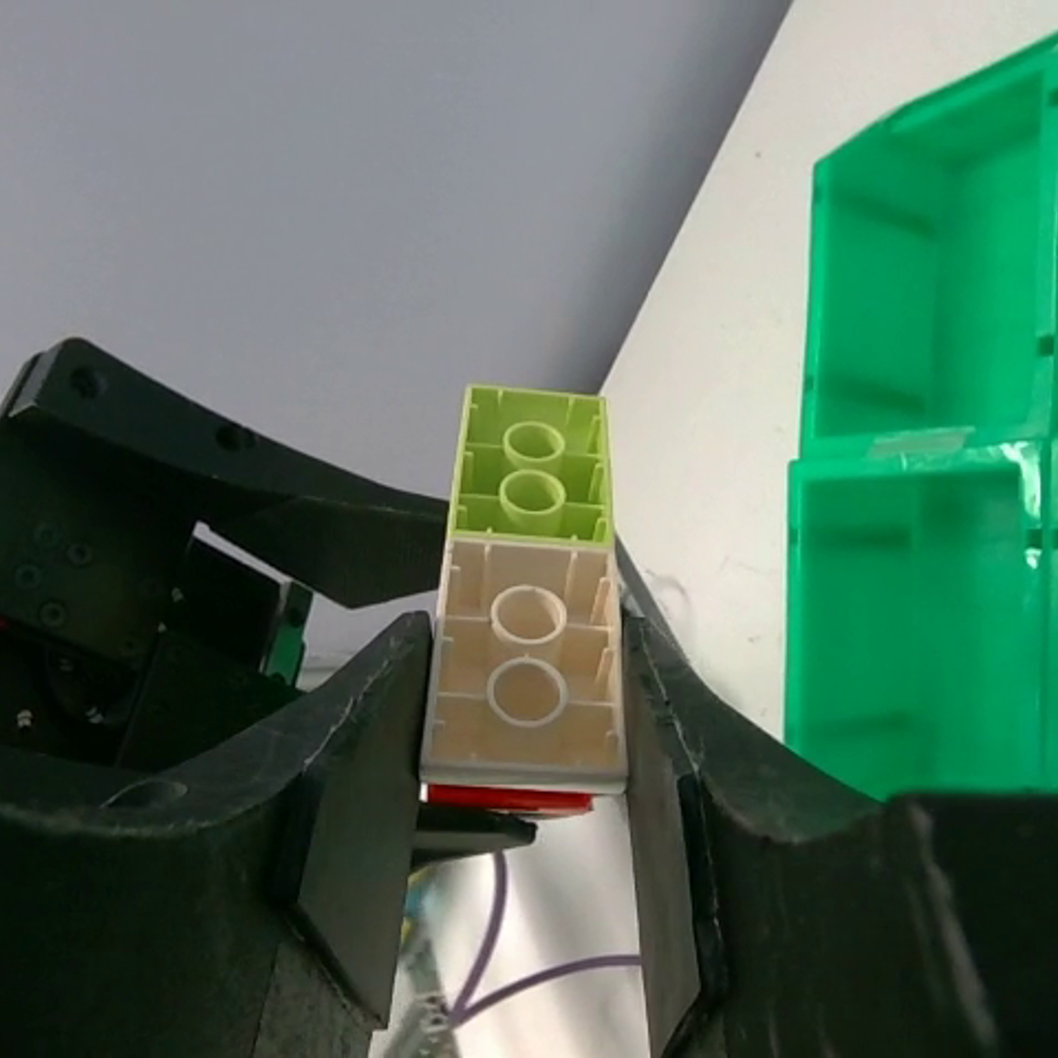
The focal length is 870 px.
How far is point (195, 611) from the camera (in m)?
0.224
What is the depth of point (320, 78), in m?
0.519
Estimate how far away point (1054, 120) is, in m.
0.300
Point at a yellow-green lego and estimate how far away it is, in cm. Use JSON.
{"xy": [538, 463], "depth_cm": 17.7}
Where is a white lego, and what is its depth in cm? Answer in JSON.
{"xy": [525, 673], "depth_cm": 14.3}
